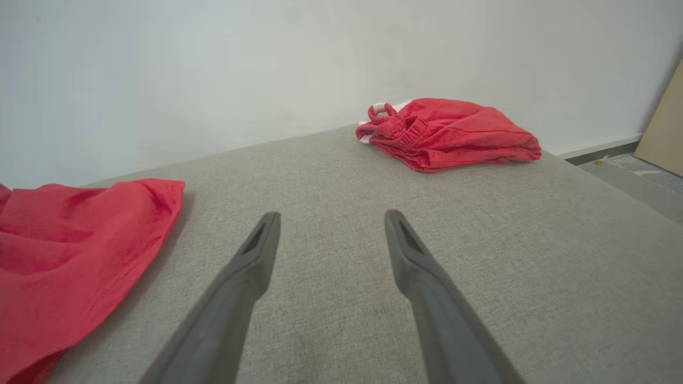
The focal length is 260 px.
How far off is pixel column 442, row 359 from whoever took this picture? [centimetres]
about 6.1 centimetres
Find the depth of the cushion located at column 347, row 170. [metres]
about 0.295 metres
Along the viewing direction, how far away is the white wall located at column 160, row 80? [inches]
about 18.9 inches
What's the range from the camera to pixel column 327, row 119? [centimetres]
about 58.4 centimetres
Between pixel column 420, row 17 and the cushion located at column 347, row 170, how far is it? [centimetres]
about 43.2 centimetres
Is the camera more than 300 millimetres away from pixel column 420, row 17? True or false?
true
